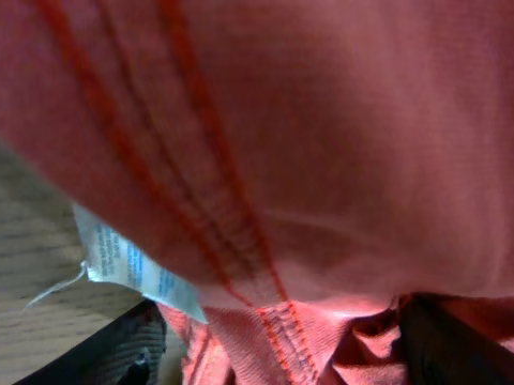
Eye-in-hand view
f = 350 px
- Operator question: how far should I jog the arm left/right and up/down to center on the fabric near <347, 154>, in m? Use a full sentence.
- The gripper is lined up with the fabric near <347, 154> once it moves 0.014m to the right and 0.047m up.
